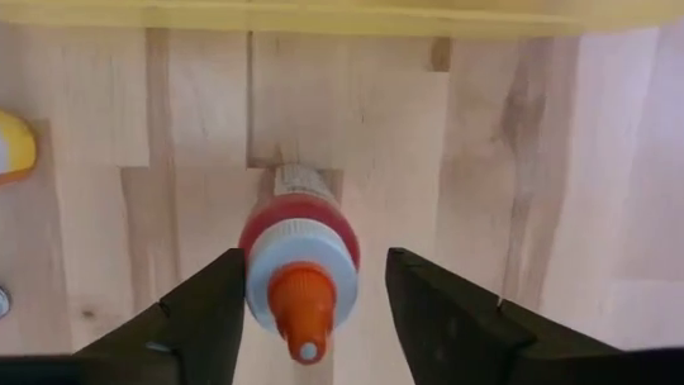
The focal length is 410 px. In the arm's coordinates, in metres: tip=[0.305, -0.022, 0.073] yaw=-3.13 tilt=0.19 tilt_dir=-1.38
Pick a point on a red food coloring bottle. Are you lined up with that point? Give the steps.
Red food coloring bottle: pixel (298, 258)
Spot straight below the gripper: (323, 270)
Gap right in the picture ≈ -0.007 m
Gap up in the picture ≈ 0.007 m
Picture right, in the arm's axes = (cos(yaw), sin(yaw)) = (cos(-3.13), sin(-3.13)) = (-1.000, -0.012)
Picture up, in the arm's axes = (-sin(yaw), cos(yaw)) = (0.012, -1.000)
Move = gap right × picture right + gap up × picture up = -0.007 × (-1.000, -0.012) + 0.007 × (0.012, -1.000) = (0.007, -0.007) m
New position = tip + move = (0.305, -0.022) + (0.007, -0.007) = (0.312, -0.029) m
Length of the move = √(0.007² + (-0.007)²) = 0.010 m
Lined up (within 0.02 m)? 0.010 < 0.02, so yes
